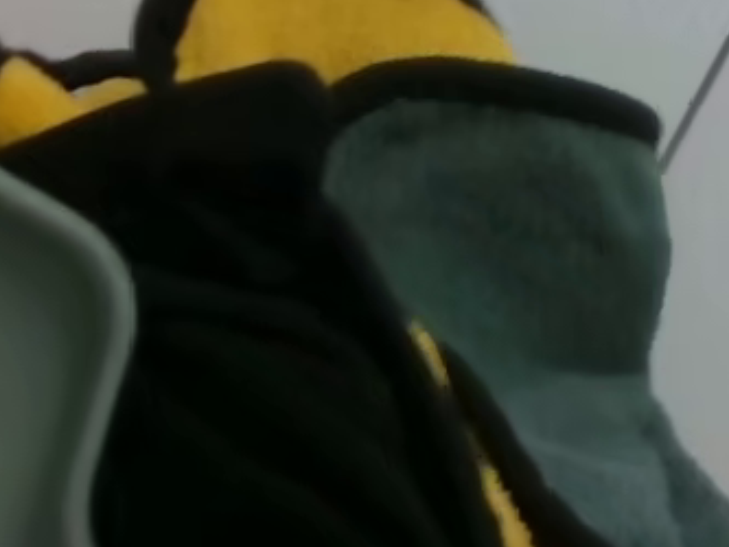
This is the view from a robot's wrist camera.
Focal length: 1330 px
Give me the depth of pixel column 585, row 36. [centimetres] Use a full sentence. By my estimate, pixel column 585, row 36 is 52.8 centimetres from the camera.
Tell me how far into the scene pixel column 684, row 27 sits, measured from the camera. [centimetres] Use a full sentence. Along the camera's viewing axis, pixel column 684, row 27 is 53.2 centimetres out.
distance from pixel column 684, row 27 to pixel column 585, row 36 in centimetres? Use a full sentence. Measured in 3D, the distance from pixel column 684, row 27 to pixel column 585, row 36 is 4.1 centimetres.
